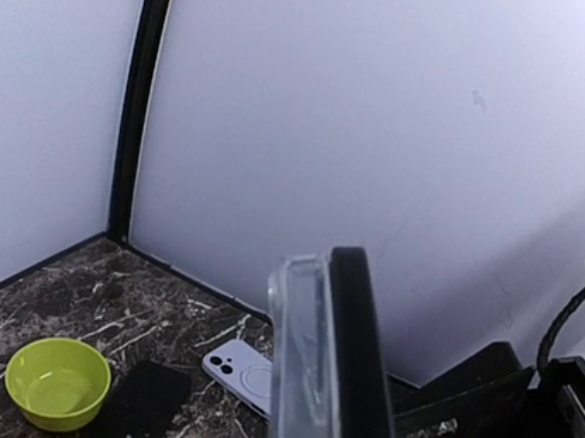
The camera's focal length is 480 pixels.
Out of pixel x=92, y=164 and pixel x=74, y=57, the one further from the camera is pixel x=92, y=164.
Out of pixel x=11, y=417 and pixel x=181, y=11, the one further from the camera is pixel x=181, y=11.
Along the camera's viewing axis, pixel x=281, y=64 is sixty-six centimetres out.
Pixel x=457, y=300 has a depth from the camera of sixty-four centimetres.
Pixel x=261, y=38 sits sixty-seven centimetres from the camera.
